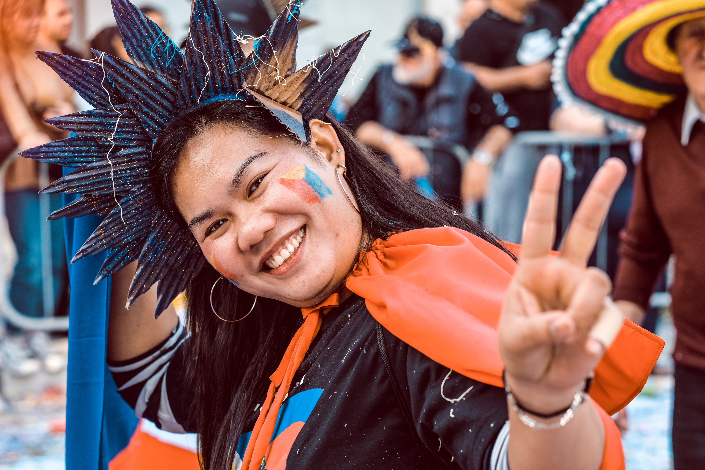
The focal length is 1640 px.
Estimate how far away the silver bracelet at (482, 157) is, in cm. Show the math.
Edges: (472, 152), (493, 161)
Physical size: about 9.7 cm
Size in the image = sqrt((493 - 472)^2 + (161 - 152)^2) = 23 px
Distance from the camera = focal length * physical size / size in the image = 1640 * 9.7 / 23 = 691.7 cm
